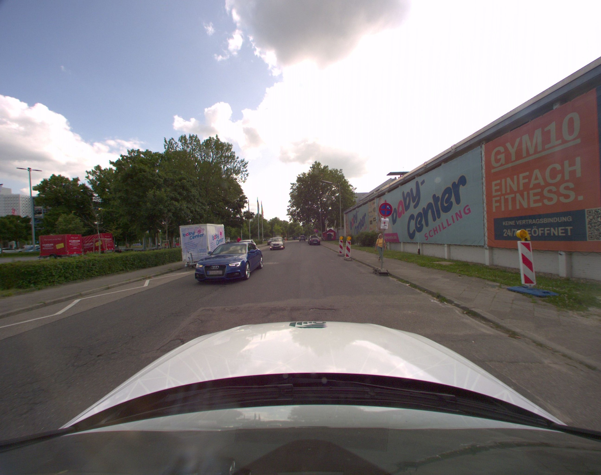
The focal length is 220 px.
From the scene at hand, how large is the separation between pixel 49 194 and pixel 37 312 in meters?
69.2

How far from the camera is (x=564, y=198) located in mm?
9287

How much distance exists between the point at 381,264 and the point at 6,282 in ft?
51.6

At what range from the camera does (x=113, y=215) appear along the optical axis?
57144 millimetres

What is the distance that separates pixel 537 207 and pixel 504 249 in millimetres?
2942

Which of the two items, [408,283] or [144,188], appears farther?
[144,188]

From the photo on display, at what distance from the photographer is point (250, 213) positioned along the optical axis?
5283cm

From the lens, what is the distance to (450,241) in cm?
1657

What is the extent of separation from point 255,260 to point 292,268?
1859 mm

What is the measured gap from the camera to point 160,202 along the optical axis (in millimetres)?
26343

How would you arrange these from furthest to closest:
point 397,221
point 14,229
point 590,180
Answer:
point 14,229 > point 397,221 > point 590,180

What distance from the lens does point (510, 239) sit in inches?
463

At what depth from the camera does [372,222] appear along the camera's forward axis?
111 feet

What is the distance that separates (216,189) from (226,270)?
3414 centimetres

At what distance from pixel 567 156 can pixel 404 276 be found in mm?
8612

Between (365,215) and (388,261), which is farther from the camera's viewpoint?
(365,215)

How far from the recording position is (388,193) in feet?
91.1

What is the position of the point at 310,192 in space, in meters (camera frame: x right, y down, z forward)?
(1.54, -11.28, 59.09)

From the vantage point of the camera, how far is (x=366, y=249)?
20520 millimetres

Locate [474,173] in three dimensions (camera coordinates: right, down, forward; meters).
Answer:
(10.57, -3.83, 14.00)

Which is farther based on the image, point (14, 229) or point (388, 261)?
point (14, 229)

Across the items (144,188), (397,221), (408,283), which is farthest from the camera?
(144,188)

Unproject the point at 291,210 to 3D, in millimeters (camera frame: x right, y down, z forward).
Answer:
(-4216, -8067, 72599)
